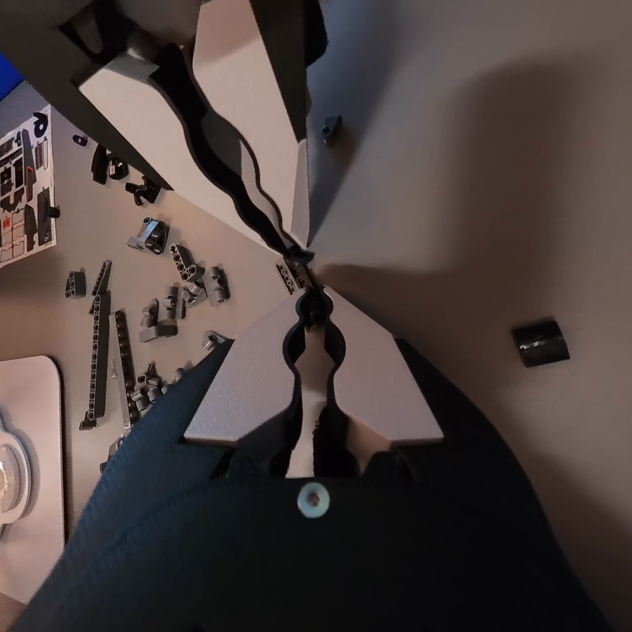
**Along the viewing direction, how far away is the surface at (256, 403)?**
7.2 centimeters

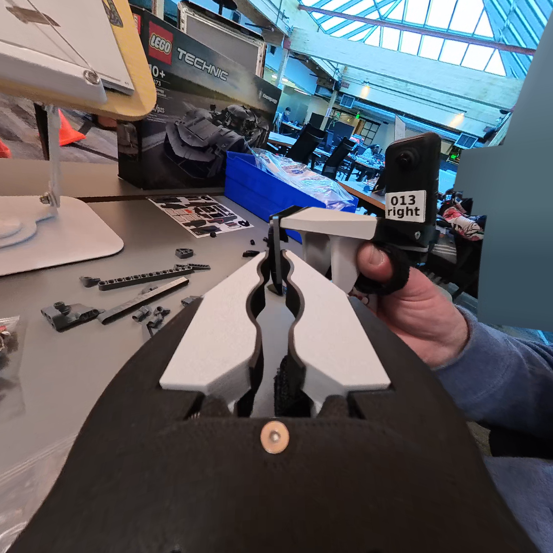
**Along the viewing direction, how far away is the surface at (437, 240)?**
18.8 centimeters

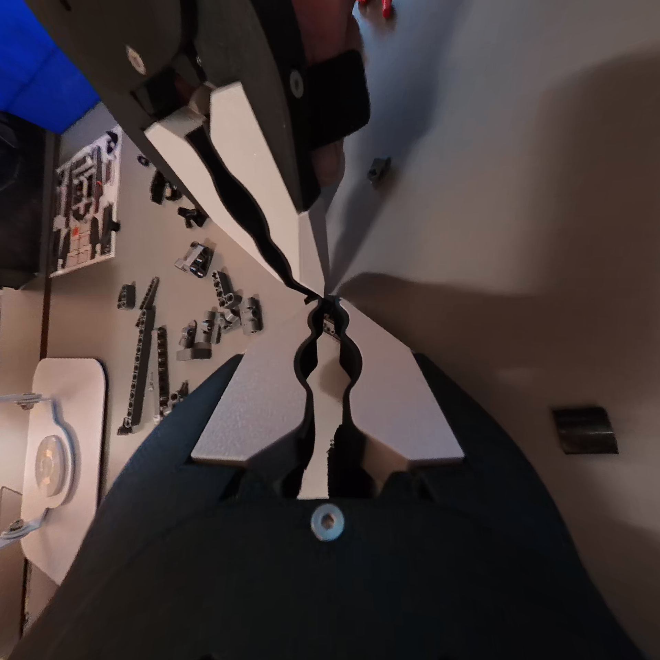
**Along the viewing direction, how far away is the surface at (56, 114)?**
34.0 centimeters

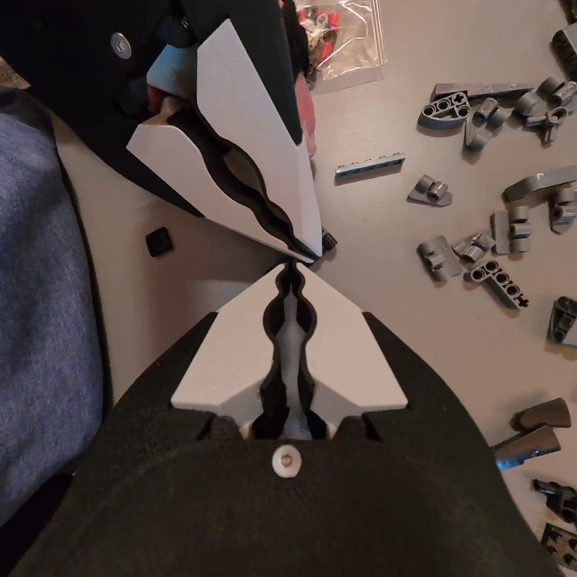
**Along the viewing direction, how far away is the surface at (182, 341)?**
8.2 centimeters

